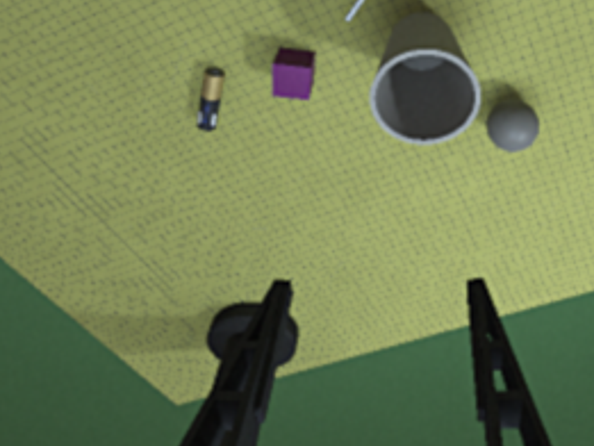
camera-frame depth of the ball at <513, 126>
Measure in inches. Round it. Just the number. 14
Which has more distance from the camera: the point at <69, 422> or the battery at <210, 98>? point at <69, 422>
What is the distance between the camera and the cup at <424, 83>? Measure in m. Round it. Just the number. 0.37
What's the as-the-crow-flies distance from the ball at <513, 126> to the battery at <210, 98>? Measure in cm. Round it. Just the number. 22
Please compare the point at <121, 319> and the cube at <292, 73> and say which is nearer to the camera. cube at <292, 73>
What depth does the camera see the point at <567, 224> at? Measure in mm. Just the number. 468
